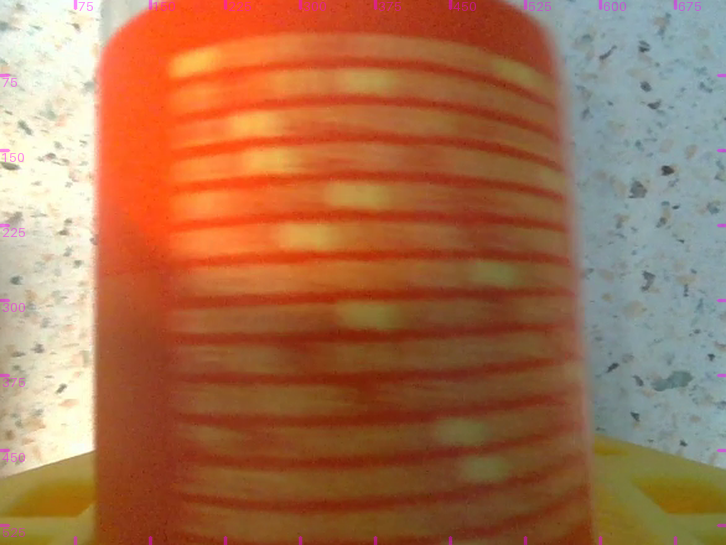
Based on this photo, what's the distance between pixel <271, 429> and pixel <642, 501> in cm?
5.0
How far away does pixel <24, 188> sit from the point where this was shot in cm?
10.2
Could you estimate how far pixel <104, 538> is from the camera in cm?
5.5
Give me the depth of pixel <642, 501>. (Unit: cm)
6.3
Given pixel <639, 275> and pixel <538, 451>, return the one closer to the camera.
pixel <538, 451>
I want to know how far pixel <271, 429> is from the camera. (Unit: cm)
4.8
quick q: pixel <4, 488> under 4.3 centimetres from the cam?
No
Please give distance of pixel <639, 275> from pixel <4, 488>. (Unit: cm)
11.2
